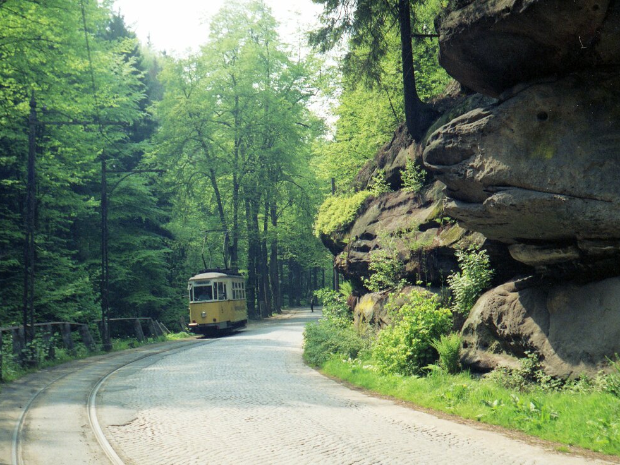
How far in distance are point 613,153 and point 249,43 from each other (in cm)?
3643

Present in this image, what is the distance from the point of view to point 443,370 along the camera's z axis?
11.7 m

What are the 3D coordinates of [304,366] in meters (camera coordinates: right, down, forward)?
(-0.14, 3.76, 17.61)

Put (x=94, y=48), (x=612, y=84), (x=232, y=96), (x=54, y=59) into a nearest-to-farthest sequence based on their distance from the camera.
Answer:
(x=612, y=84) → (x=54, y=59) → (x=94, y=48) → (x=232, y=96)

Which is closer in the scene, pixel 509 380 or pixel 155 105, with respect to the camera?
pixel 509 380

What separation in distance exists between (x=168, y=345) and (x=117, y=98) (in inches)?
473

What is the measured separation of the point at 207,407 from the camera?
10.7 m

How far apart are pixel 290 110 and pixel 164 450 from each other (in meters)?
37.9

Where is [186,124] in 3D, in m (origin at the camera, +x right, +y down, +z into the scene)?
(-8.02, -7.01, 40.33)

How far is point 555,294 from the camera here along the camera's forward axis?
997cm

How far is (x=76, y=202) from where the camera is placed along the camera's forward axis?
24.5m

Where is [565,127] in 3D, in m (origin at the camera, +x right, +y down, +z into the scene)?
(3.89, -1.60, 9.61)

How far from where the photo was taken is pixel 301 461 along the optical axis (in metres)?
7.03

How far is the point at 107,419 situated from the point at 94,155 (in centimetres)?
1773

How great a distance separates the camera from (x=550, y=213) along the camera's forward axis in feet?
30.8

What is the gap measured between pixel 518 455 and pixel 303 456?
2.43 metres

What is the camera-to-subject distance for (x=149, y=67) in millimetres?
55748

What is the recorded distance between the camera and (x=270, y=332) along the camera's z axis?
31462mm

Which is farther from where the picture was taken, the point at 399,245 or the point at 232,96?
the point at 232,96

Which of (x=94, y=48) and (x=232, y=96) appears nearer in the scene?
(x=94, y=48)

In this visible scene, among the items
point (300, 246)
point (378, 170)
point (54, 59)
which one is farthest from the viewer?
point (300, 246)

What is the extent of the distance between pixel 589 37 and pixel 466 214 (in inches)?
131

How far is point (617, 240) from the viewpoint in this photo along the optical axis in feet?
29.5
